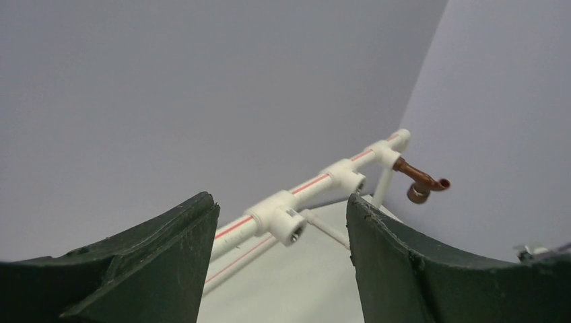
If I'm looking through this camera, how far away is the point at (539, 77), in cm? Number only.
68.7
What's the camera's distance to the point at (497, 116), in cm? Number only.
76.9
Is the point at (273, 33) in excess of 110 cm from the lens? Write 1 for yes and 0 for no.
0
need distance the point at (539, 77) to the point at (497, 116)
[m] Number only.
0.121
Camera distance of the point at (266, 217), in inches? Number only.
12.8
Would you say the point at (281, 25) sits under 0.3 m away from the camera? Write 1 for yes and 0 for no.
0
